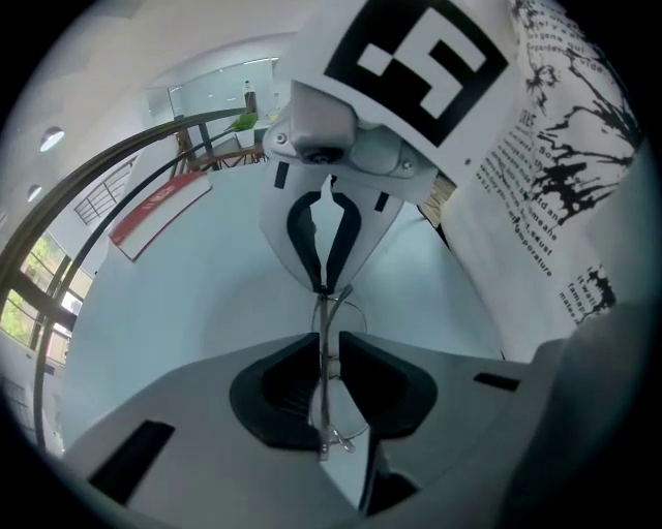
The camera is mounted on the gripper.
From the lens, pixel (266, 324) is about 14.8 cm away.
Between pixel (343, 168) and pixel (420, 249), the one closer to the camera is pixel (343, 168).
The distance from the camera to pixel (236, 334) is 13.9 cm.
The distance from the camera to pixel (282, 308) is 16.1 cm.
In this image, the depth of pixel (381, 133) is roughly 7.3 cm.
Pixel (236, 334) lies at a distance from pixel (381, 133) of about 20.8 cm.
